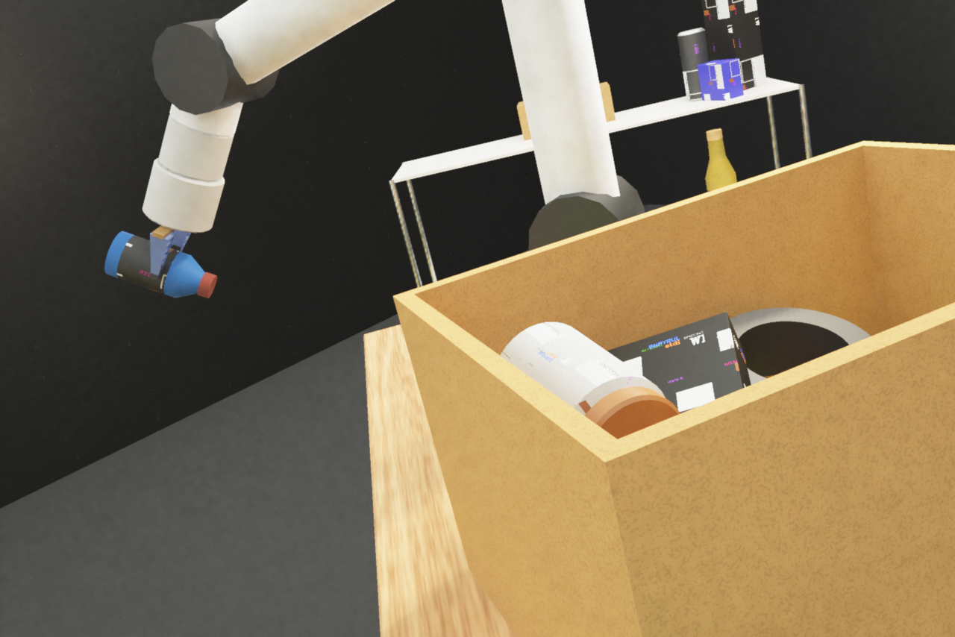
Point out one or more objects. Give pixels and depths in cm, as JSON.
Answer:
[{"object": "bottle", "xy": [174, 273], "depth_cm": 103.9}]

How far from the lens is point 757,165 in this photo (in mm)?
4240

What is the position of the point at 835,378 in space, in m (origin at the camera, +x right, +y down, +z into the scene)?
(0.140, 0.023, 0.339)

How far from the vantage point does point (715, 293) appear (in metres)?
0.66

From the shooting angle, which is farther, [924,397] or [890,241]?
[890,241]

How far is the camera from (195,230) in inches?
40.01

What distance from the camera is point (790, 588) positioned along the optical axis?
1.167 feet

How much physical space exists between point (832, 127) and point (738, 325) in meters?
3.67

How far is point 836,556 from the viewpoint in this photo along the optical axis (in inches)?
14.20

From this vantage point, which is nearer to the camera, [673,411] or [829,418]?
[829,418]

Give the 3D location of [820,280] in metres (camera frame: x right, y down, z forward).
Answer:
(0.274, -0.030, 0.692)

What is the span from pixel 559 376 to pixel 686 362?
10.8cm

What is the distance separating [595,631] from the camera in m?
0.39

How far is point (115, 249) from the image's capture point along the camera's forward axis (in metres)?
1.03

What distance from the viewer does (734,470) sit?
33.1cm

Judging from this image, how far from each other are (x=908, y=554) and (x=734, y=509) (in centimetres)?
10.0

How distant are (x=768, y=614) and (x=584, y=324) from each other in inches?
11.76

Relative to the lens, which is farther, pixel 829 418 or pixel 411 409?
pixel 411 409
